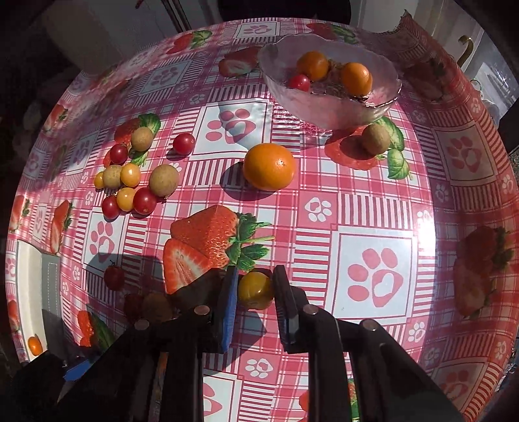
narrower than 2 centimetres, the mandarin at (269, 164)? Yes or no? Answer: no
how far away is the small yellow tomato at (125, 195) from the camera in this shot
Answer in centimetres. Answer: 15.4
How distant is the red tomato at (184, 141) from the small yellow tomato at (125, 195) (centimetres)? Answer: 7.3
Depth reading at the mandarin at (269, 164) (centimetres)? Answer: 12.4
